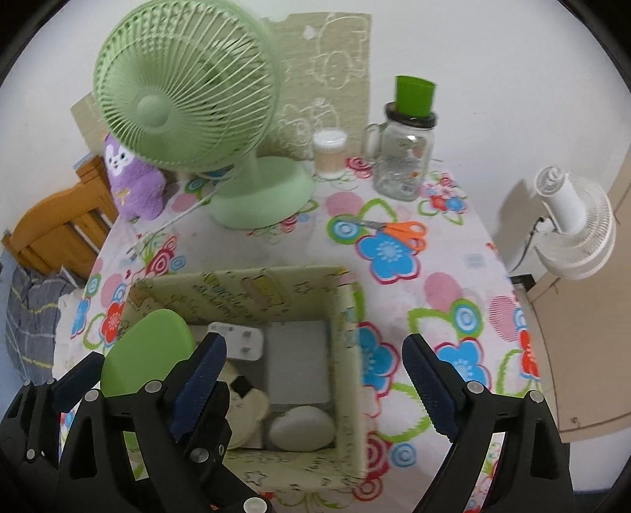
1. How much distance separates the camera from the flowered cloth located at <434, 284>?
26.9 cm
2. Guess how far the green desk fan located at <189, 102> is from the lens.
14.4 cm
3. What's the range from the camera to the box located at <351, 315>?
15.5 cm
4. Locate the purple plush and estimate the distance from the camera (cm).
<132, 181>, 31.6 cm
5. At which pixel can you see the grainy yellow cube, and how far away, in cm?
not in this picture
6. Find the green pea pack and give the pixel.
not in the image
